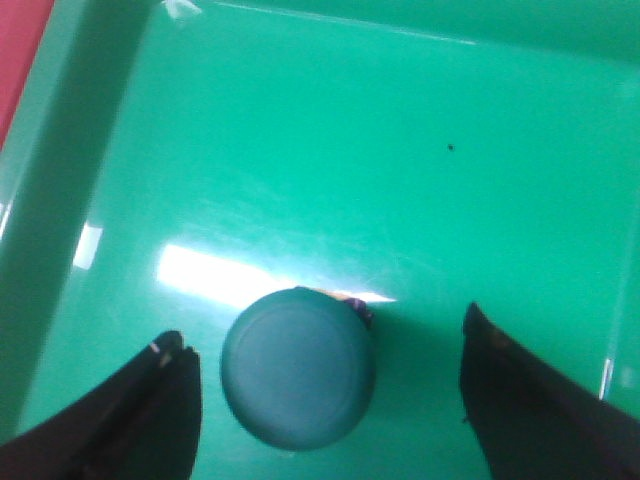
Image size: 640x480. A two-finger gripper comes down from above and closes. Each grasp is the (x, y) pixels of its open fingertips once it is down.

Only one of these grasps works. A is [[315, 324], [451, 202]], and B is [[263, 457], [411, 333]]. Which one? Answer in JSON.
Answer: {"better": "B", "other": "finger_hits_object"}

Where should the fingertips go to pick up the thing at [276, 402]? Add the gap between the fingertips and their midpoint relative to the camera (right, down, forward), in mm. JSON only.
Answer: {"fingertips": [[263, 267], [363, 458]], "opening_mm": 62, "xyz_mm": [-2, 39, 147]}

